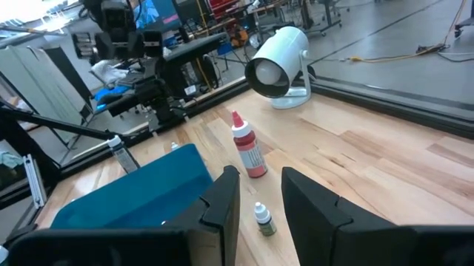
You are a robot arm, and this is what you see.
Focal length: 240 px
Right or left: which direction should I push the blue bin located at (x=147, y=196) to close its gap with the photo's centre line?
right
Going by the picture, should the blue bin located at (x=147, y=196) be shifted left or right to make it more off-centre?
left
